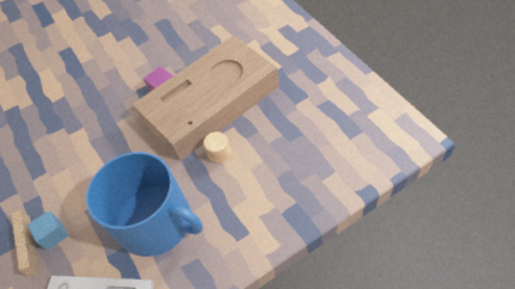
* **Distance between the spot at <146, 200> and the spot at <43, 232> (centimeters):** 11
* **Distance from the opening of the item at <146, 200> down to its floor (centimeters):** 7
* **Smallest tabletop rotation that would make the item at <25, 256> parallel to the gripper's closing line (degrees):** 67
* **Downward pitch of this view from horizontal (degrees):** 55
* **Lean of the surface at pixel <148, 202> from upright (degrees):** 90
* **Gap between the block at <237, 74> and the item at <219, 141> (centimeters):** 1
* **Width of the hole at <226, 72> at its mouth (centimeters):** 4
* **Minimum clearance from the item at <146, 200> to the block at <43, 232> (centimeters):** 5
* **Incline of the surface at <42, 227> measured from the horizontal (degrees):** 1
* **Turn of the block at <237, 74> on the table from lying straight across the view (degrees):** 41
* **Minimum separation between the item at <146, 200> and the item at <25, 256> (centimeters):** 9
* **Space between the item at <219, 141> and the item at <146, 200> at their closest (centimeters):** 5
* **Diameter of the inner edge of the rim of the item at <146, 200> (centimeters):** 8
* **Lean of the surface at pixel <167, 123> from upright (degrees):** 90
